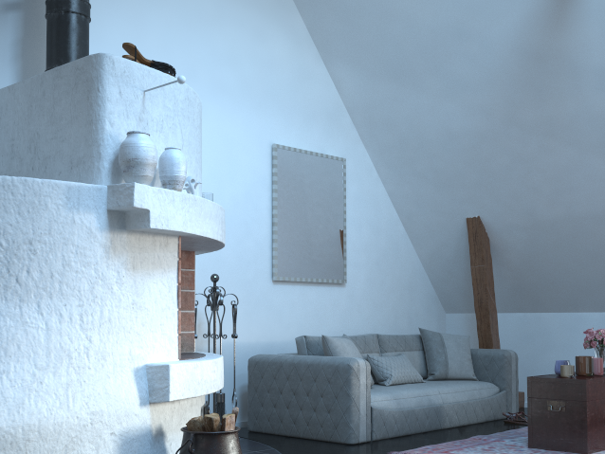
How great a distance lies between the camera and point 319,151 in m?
7.82

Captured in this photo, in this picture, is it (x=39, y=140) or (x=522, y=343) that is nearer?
(x=39, y=140)

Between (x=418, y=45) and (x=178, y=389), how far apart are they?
4.05 metres

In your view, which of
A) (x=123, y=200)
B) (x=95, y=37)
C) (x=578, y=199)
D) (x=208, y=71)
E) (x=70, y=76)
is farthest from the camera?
(x=578, y=199)

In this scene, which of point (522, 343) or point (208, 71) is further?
point (522, 343)

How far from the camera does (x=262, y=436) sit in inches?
248

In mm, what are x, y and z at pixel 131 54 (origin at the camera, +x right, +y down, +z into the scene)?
(-960, -964, 4750)

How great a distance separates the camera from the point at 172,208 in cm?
455

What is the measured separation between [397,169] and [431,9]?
1749mm

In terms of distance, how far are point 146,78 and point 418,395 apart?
338 centimetres

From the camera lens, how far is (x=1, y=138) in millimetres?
5112

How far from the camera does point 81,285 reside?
4226 mm

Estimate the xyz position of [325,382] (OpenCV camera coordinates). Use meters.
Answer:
(0.17, 1.13, 6.05)

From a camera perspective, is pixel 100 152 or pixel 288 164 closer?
pixel 100 152

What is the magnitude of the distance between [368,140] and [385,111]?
42 cm

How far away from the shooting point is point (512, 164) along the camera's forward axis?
24.7ft

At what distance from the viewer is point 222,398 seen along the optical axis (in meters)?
6.06

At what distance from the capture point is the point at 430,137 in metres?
7.83

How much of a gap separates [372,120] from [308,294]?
5.89 ft

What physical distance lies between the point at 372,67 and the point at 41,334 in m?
4.56

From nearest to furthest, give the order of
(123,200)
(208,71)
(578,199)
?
1. (123,200)
2. (208,71)
3. (578,199)

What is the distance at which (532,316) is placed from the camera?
8482mm

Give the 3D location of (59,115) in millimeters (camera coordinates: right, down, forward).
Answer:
(-1352, -620, 4679)
